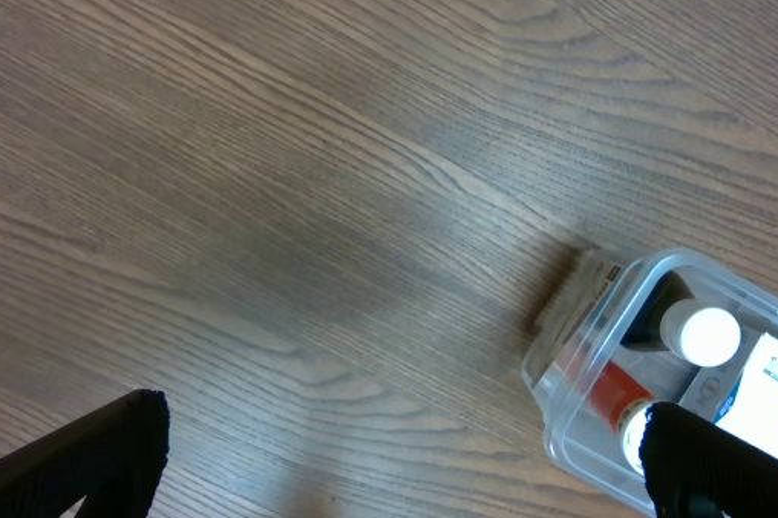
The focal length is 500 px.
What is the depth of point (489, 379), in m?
0.355
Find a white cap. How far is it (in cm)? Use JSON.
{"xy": [699, 327], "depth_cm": 23.6}
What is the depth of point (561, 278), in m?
0.349
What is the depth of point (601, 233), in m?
0.346
